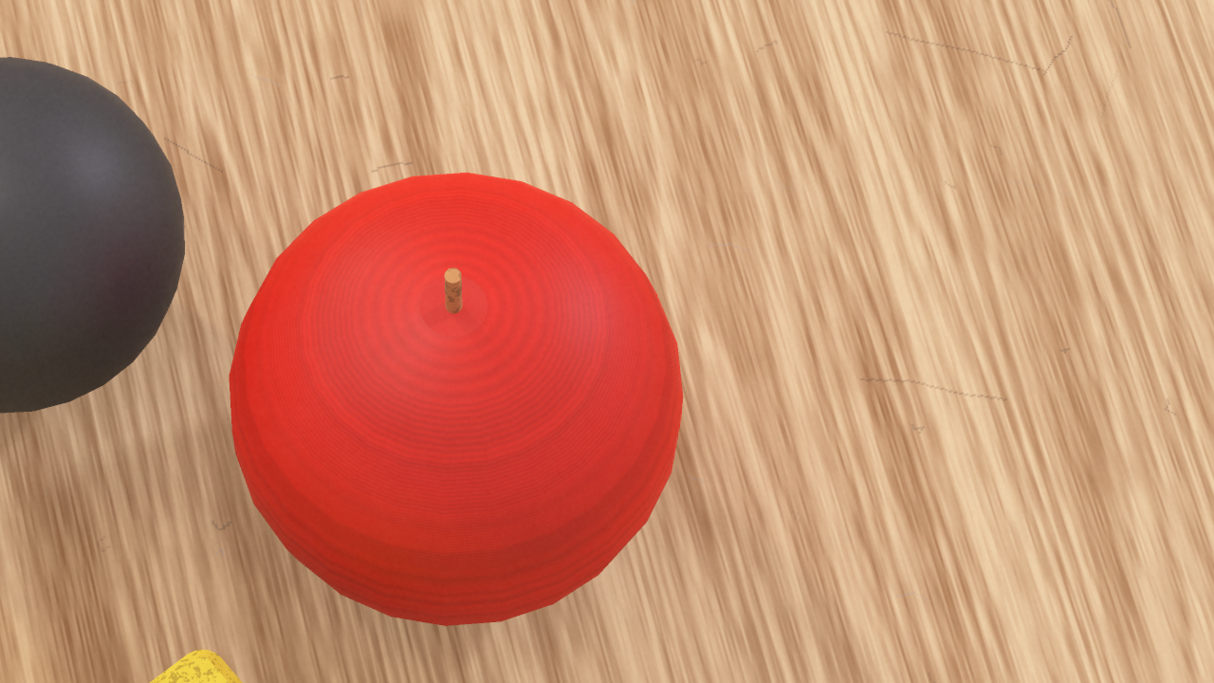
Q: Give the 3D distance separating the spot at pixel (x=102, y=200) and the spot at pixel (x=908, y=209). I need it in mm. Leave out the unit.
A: 141
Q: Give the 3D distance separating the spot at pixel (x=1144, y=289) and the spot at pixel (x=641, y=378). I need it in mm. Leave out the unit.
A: 109
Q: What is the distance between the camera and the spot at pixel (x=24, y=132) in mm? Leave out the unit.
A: 646
